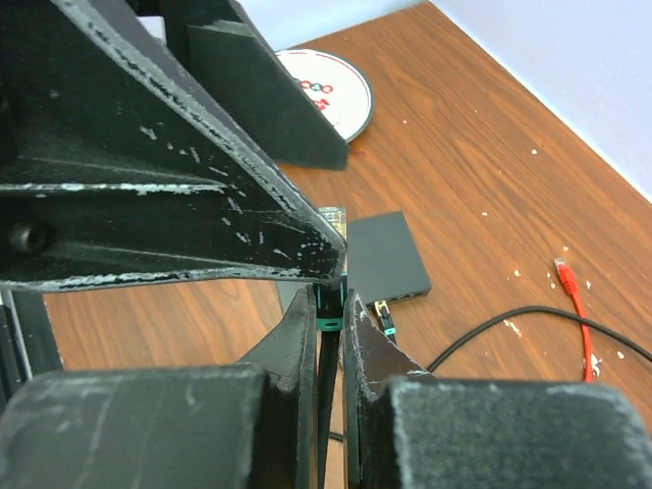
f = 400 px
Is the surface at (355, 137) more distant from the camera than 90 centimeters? no
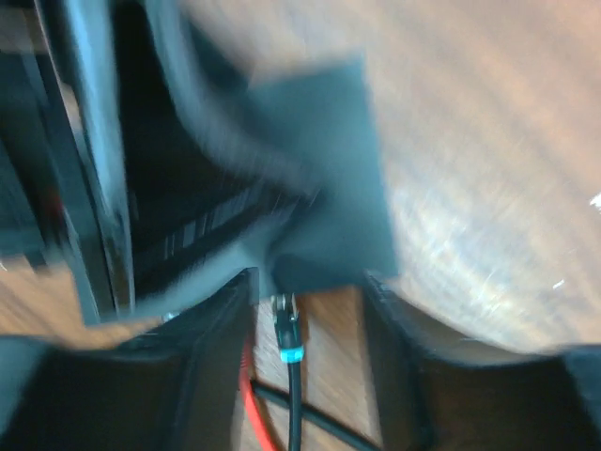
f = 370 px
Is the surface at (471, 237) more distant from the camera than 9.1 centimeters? yes
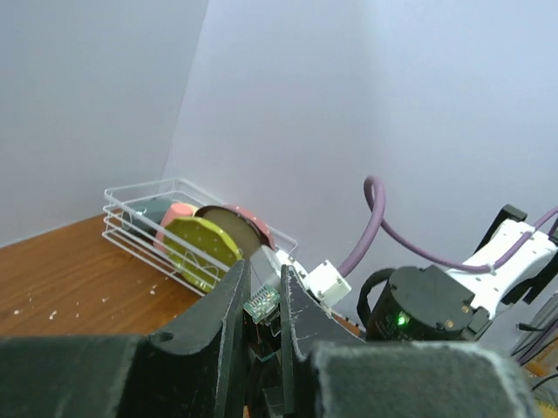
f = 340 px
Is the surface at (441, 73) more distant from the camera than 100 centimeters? no
